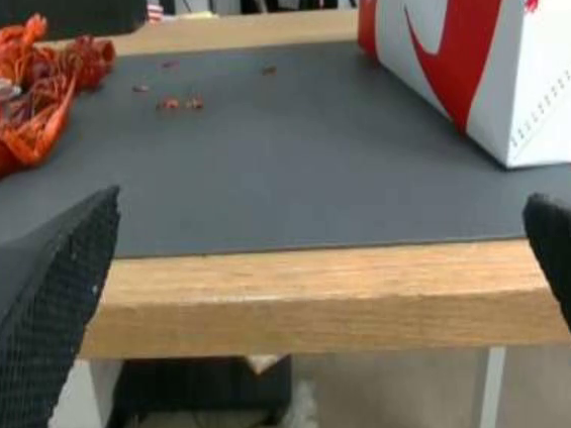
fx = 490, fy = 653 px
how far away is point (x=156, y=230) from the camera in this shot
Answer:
26.0 centimeters
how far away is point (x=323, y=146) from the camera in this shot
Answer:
33.4 centimeters
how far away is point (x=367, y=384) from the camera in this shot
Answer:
132.5 centimeters
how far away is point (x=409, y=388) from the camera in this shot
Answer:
130.8 centimeters
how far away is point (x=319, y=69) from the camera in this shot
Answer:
49.6 centimeters
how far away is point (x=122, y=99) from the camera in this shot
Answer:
45.4 centimeters
